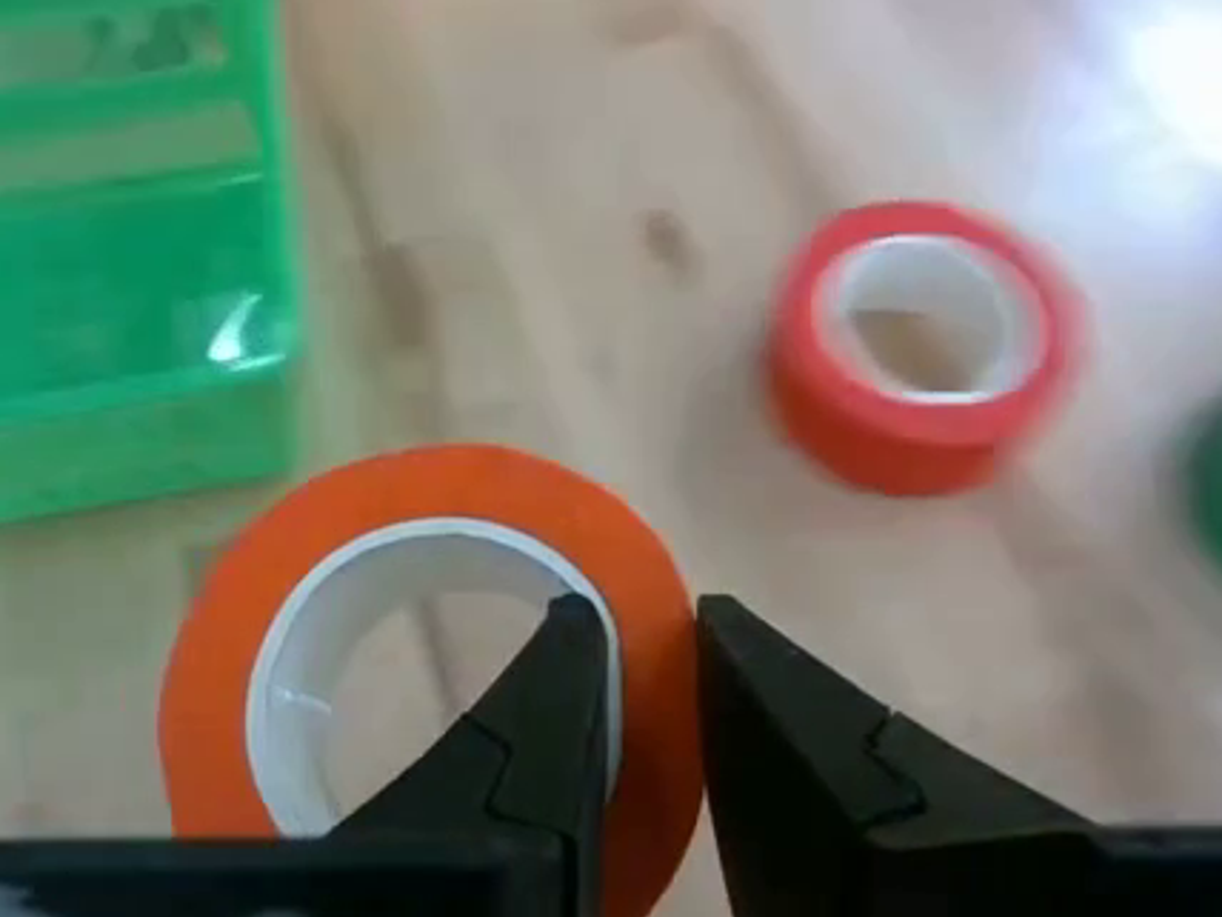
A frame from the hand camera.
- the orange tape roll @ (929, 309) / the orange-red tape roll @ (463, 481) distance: 0.145 metres
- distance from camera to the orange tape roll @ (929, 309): 0.219 metres
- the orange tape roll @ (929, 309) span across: 0.058 metres
